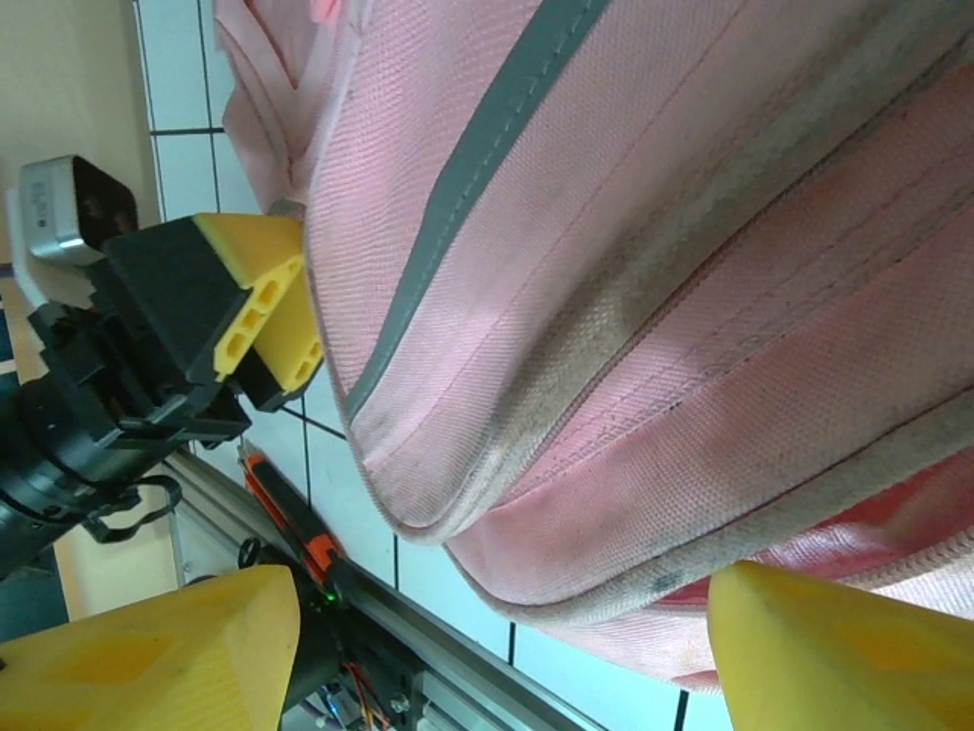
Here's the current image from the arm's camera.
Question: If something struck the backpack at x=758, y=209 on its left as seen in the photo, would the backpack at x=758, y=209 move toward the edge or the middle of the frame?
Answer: The edge

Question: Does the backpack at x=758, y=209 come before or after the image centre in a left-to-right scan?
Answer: After

